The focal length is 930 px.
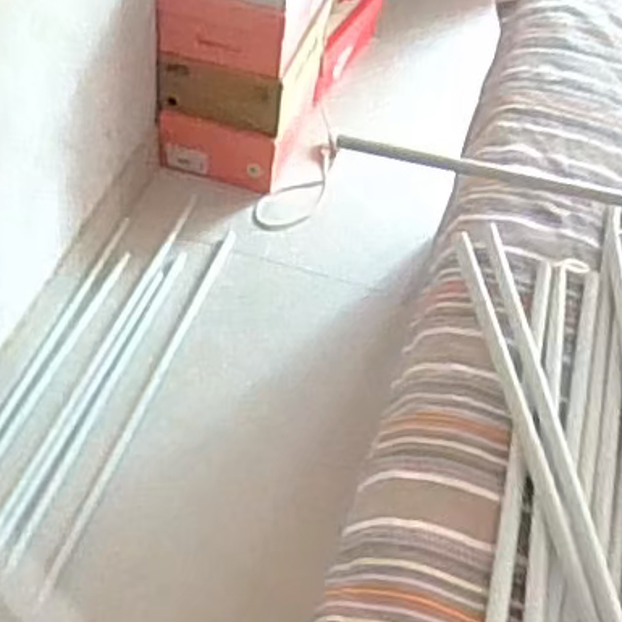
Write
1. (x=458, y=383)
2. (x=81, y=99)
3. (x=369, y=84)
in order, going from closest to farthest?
(x=458, y=383) → (x=81, y=99) → (x=369, y=84)

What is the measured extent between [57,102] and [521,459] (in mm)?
866

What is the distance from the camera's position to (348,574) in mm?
704

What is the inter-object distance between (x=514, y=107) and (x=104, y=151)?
70.1cm

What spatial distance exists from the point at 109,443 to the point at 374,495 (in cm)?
66.5

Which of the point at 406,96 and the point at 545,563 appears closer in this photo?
the point at 545,563

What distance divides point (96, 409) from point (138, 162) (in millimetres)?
509

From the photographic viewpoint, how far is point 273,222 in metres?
1.72

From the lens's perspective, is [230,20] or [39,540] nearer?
[39,540]

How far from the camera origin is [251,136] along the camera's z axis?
1.68 meters

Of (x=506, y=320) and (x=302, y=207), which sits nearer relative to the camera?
(x=506, y=320)

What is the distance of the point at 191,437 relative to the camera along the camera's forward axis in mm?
1345

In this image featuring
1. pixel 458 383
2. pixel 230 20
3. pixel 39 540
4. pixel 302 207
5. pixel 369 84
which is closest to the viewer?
pixel 458 383

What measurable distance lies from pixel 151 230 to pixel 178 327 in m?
0.23

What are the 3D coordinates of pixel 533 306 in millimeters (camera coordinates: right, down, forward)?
(204, -5, 869)

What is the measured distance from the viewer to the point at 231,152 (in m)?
1.70

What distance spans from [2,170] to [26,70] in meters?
0.13

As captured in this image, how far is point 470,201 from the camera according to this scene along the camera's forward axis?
1.02m

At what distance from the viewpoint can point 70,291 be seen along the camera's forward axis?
1478mm

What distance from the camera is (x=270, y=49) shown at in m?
1.57

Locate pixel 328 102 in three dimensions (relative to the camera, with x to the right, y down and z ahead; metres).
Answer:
(0.036, -0.429, 1.927)

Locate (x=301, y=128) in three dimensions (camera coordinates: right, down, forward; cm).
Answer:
(-1.9, -35.6, 182.4)

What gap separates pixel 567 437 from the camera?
0.78m
